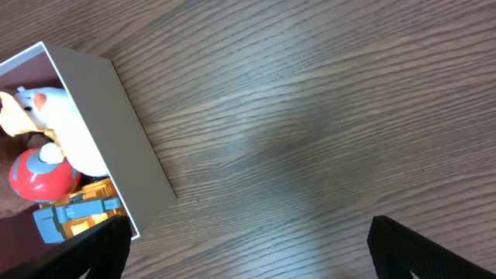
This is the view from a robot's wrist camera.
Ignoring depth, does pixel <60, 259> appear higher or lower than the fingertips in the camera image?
Pixel <60, 259> is lower in the camera image.

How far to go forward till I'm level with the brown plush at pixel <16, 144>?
Estimated 16.4 cm.

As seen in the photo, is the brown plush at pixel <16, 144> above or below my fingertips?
The brown plush at pixel <16, 144> appears above the fingertips in the photo.

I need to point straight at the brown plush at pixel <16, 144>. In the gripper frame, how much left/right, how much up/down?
It's 24.4 cm left and 4.5 cm down in the gripper's frame.

